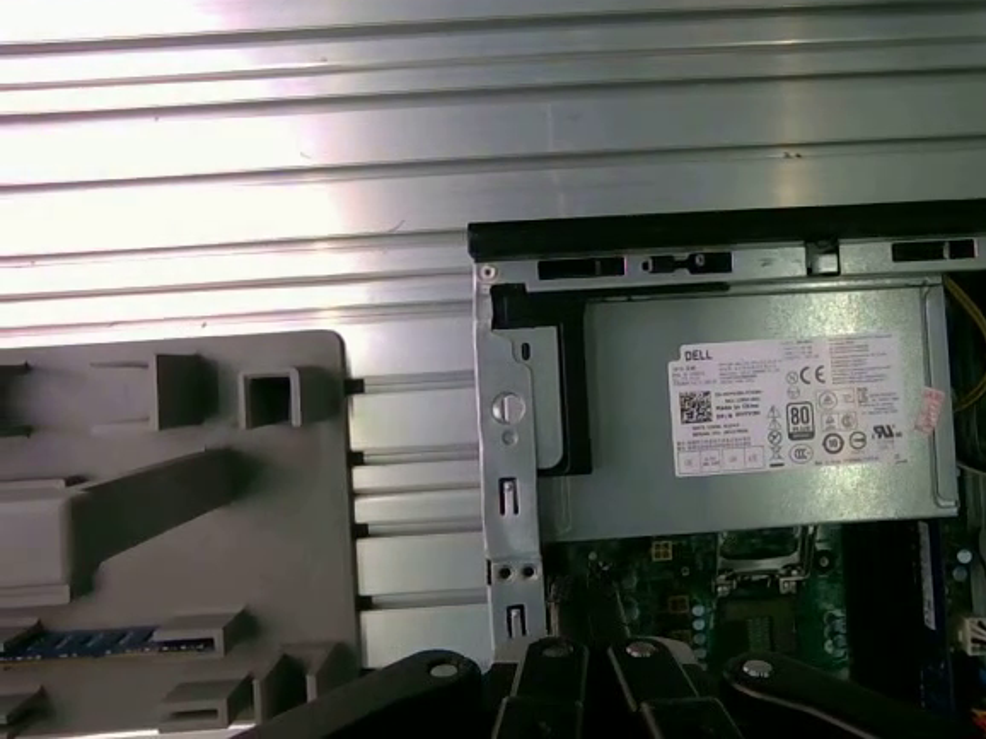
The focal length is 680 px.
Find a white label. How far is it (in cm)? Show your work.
Pixel: (816, 401)
Edge pixels: (673, 411), (902, 397)
Apparent size = √((902 − 673)² + (411 − 397)²) = 229 px
Actual size ≈ 7.6 cm
Distance from the camera = focal length × actual size / apparent size = 680 × 7.6 / 229 = 22.6 cm
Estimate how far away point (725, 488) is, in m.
0.22
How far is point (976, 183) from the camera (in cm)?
38.4
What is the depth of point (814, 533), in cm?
35.5
